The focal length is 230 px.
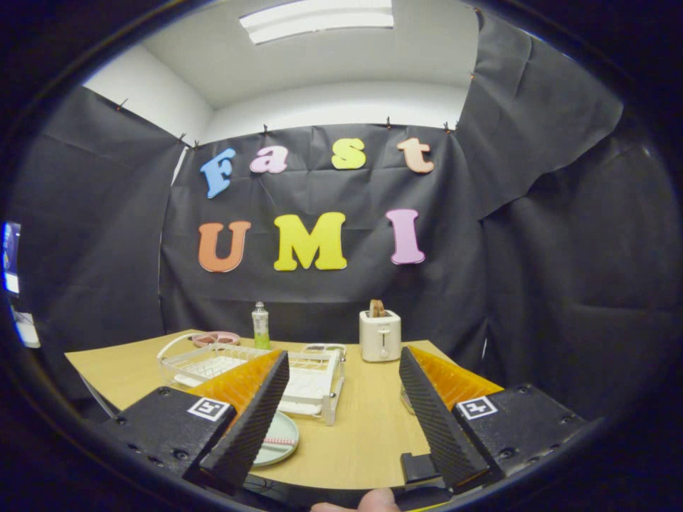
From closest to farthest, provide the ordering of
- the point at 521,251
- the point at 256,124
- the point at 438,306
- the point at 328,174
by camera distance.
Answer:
the point at 521,251 → the point at 438,306 → the point at 328,174 → the point at 256,124

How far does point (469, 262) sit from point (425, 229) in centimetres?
28.6

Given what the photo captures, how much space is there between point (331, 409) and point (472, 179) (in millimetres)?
1313

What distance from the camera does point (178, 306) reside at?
99.2cm

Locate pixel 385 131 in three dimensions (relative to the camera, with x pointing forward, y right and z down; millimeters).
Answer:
(1200, 264, -890)

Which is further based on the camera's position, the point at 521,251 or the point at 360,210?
the point at 360,210

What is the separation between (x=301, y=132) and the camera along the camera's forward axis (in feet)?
3.972

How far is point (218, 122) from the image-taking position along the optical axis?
4.809 feet

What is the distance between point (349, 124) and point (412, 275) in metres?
1.101

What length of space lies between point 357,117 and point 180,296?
1.674m

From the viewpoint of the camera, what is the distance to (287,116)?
4.437 ft

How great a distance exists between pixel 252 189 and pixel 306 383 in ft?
3.643

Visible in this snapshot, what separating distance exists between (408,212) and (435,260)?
0.300 meters

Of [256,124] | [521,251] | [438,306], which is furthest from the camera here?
[256,124]

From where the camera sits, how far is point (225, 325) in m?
1.002

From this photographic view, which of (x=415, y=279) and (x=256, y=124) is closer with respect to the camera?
(x=415, y=279)

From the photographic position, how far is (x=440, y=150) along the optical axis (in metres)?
1.122

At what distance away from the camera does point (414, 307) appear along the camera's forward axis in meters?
0.995

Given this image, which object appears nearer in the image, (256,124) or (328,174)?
(328,174)

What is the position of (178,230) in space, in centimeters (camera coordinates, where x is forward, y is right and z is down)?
(105.0, -92.8, -17.2)

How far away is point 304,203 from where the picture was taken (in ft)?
3.662

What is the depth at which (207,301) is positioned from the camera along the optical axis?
1.023m

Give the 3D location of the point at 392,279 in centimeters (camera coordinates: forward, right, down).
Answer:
(102.4, 23.2, 12.0)
